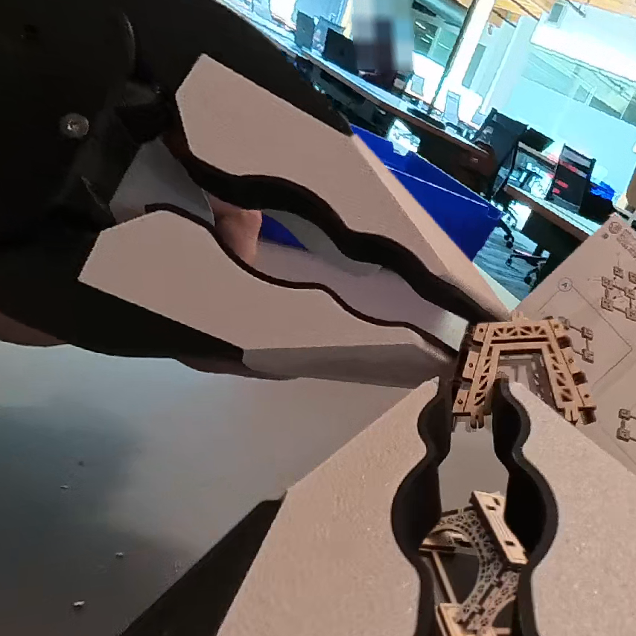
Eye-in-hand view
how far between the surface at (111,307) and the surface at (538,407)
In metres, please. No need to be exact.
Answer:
0.10 m
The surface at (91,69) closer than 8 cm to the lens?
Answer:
no
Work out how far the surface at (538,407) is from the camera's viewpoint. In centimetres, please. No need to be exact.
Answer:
11 cm
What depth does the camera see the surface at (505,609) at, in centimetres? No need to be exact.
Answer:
24 cm
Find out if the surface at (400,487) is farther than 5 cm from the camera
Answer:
yes
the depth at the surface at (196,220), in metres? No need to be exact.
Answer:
0.17 m
